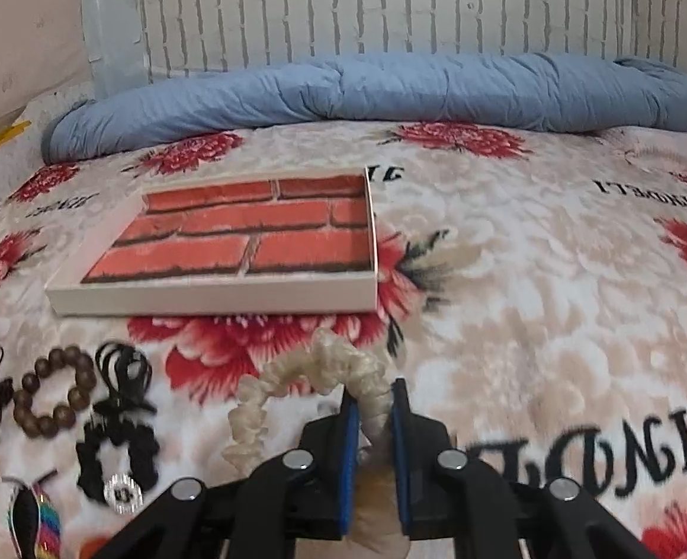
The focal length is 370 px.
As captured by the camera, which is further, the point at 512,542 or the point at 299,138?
the point at 299,138

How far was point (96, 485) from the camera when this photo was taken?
0.502 ft

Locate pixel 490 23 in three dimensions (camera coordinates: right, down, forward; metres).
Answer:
(0.471, -0.872, 0.931)

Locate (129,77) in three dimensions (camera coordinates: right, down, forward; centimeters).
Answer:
(-86.6, -80.4, 110.9)

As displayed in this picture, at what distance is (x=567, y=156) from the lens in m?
0.586

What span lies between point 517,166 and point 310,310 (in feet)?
1.417

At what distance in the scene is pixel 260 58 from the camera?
1.093m

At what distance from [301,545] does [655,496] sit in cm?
20.1

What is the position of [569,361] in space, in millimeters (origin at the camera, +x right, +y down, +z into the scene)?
(158, 57, 216)

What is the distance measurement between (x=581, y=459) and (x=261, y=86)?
2.989 ft

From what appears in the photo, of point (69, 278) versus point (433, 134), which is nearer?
point (69, 278)

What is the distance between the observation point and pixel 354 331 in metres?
0.272

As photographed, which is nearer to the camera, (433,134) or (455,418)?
(455,418)

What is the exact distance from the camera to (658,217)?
38.5 centimetres

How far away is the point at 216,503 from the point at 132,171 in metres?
0.815

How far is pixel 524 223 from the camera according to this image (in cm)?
37.0

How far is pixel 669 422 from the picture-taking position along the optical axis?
0.157 m

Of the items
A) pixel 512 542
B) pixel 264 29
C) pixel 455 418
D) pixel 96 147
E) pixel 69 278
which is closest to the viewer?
pixel 512 542

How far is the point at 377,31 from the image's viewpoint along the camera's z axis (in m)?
1.009

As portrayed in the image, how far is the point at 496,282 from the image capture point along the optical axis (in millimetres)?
296

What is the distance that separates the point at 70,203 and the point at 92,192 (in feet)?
0.178

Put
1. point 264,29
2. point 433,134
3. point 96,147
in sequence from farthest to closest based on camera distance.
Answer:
point 264,29 → point 96,147 → point 433,134

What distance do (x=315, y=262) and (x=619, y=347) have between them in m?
0.273
